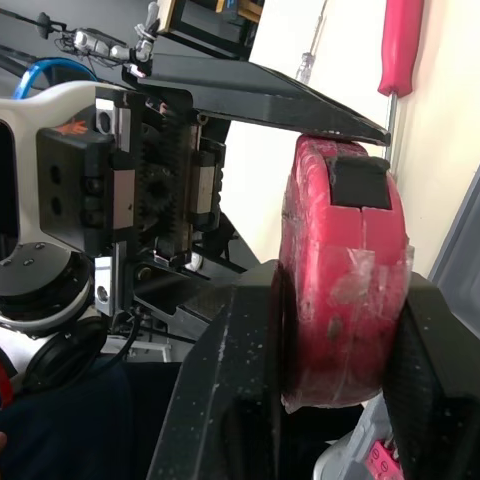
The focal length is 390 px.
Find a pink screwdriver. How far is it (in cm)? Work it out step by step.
Location: (402, 20)
Edge pixels: (382, 65), (413, 68)
Span in the image = sqrt((413 - 382)**2 + (68 - 65)**2) = 31 px
Actual span ~ 2.0 cm
Depth = focal length * actual span / span in the image = 390 * 2.0 / 31 = 25.2 cm
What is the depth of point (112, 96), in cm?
11.1
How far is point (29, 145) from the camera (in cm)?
11.6
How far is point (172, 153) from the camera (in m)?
0.137
